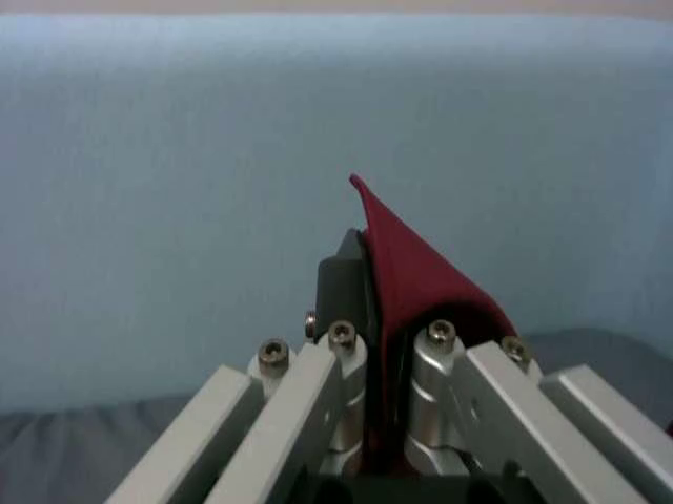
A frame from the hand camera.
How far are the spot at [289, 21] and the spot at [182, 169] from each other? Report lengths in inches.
7.3 inches
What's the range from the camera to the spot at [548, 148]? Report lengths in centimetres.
47.5 centimetres
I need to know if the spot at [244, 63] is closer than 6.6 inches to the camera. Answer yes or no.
no
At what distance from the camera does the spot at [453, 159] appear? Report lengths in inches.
17.8 inches
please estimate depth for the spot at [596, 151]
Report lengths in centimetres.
49.1 centimetres
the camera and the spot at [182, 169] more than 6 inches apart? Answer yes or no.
yes
